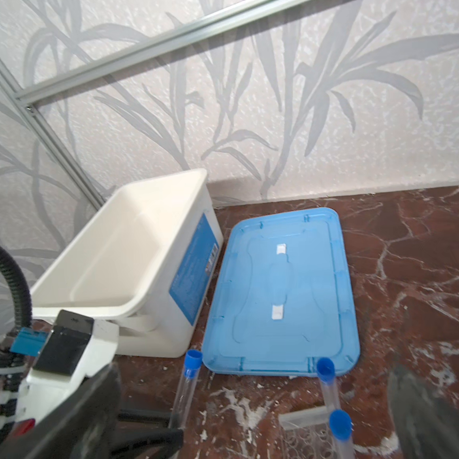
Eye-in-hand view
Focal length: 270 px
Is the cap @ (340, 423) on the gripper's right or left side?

right

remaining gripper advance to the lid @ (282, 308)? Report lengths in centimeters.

28.8 centimeters

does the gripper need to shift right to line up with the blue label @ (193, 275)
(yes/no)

no

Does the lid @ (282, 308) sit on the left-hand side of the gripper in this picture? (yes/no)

no

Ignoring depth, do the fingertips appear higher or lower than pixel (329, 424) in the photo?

higher

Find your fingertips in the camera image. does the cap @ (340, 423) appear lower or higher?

lower

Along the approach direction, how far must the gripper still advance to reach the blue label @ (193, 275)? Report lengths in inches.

13.2 inches

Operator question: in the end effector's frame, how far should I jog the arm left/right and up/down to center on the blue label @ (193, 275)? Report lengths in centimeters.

left: 10.0 centimeters; down: 21.1 centimeters

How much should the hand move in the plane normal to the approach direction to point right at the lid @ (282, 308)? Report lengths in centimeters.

right: 5.9 centimeters; down: 24.2 centimeters

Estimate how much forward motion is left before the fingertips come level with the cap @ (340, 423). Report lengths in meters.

0.050 meters

